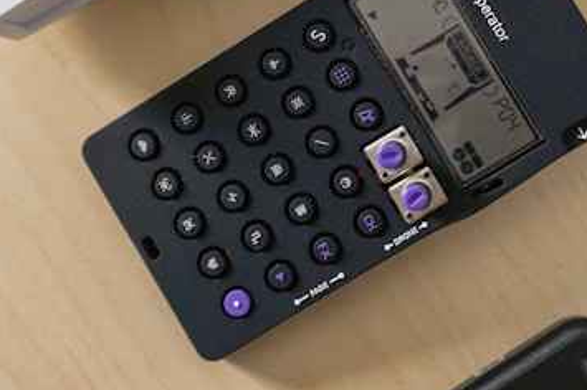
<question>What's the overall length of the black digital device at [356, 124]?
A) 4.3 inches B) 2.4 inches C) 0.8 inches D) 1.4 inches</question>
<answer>A</answer>
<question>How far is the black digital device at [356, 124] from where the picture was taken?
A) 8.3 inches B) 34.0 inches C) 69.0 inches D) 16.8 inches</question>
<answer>D</answer>
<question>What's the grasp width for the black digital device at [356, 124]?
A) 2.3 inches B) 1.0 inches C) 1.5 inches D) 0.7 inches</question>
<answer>A</answer>
